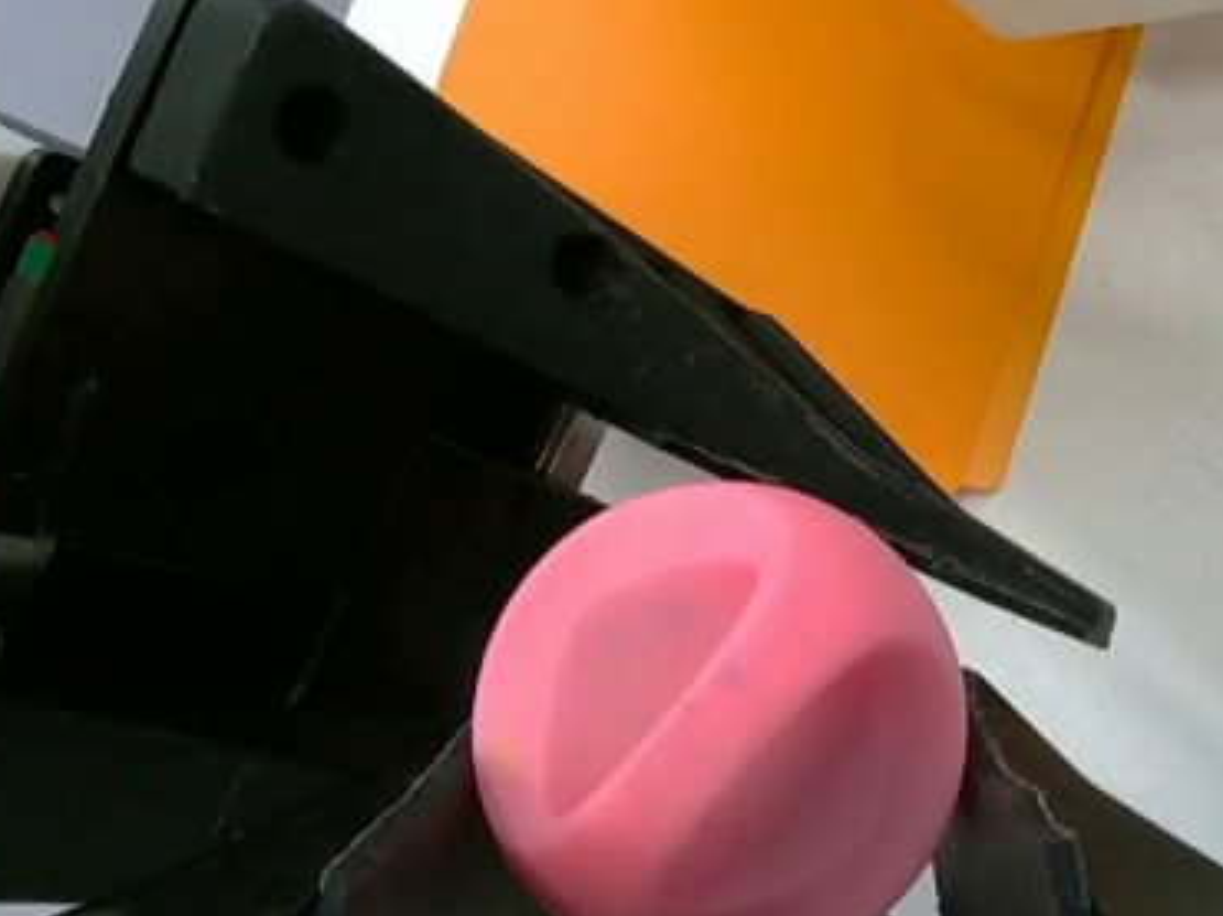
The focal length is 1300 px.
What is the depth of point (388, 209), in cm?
13.1
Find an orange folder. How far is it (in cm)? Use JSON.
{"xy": [692, 38], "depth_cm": 42.1}
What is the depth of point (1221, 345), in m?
0.366
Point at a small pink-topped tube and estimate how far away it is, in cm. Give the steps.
Location: (722, 725)
Opposite edges: (474, 729), (963, 729)
Size in pixels = 963 - 474 = 489 px
Actual size: about 4.4 cm
Depth = focal length * actual size / size in pixels = 1300 * 4.4 / 489 = 11.7 cm
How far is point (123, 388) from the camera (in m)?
0.133
